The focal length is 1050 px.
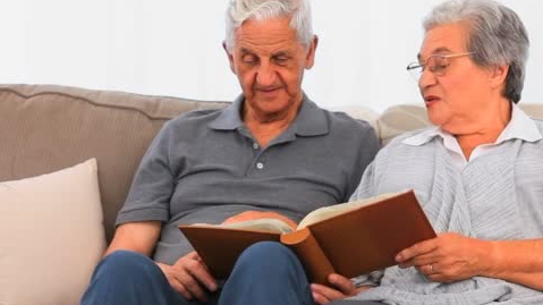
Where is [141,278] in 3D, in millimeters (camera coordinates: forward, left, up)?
(1986, 246, -237)

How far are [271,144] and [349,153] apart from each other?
20 cm

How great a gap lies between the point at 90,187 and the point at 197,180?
30 cm

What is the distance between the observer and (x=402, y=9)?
3756mm

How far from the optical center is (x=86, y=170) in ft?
8.98

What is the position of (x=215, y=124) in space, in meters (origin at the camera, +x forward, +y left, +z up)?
(2.71, 0.14, 0.07)

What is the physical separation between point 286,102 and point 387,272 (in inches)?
21.8

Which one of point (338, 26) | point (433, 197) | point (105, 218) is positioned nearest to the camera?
point (433, 197)

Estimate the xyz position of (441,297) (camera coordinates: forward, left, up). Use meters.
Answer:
(2.17, -0.35, -0.30)

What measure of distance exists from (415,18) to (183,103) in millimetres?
1167

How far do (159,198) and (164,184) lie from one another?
0.15ft

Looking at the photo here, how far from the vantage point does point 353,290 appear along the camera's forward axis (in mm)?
2227

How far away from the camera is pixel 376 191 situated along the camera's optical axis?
2.42 meters

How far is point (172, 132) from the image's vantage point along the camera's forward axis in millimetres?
2710

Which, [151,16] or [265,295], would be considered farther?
[151,16]

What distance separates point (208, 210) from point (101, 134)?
443 millimetres

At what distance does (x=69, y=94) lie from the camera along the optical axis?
2.93 meters

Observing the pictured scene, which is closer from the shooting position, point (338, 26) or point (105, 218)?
point (105, 218)

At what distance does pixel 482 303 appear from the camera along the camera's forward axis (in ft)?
7.03

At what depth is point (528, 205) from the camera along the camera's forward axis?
2275mm

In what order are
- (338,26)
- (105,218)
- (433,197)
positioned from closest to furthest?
(433,197) < (105,218) < (338,26)

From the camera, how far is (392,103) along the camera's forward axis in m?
3.79

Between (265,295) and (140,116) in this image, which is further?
(140,116)
